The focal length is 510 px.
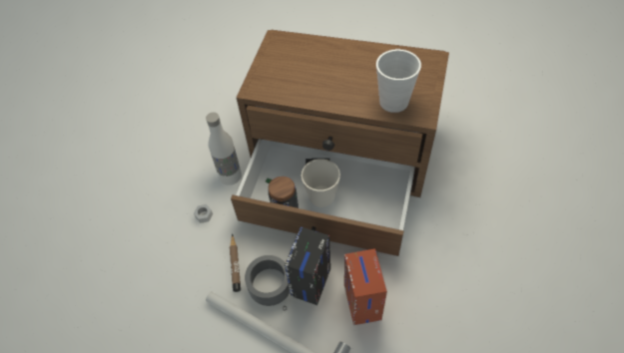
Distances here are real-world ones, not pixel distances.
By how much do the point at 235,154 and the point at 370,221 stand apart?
363mm

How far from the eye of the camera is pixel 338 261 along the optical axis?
1175 mm

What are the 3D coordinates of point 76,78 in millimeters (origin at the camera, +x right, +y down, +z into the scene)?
(-740, -309, 1566)

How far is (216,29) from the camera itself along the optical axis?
5.457 ft

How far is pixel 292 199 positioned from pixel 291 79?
27.3 cm

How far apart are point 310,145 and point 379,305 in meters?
0.389

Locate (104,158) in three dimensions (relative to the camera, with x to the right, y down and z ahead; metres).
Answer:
(-0.571, -0.050, 1.379)

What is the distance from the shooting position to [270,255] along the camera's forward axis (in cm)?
113.8

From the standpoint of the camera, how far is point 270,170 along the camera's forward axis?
4.283 ft

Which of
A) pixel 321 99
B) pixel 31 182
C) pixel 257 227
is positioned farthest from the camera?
pixel 31 182

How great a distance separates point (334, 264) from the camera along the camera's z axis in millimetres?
1172

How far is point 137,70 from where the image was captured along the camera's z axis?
61.88 inches

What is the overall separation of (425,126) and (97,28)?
1.227 metres

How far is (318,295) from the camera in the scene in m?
1.103

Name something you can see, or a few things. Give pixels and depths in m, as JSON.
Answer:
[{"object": "hammer", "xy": [289, 344], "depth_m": 1.049}, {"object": "box", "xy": [364, 286], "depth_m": 0.972}, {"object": "cup", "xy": [320, 179], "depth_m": 1.251}]

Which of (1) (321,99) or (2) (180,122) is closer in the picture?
(1) (321,99)

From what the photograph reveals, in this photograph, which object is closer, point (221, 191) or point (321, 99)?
point (321, 99)

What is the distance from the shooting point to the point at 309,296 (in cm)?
109.2
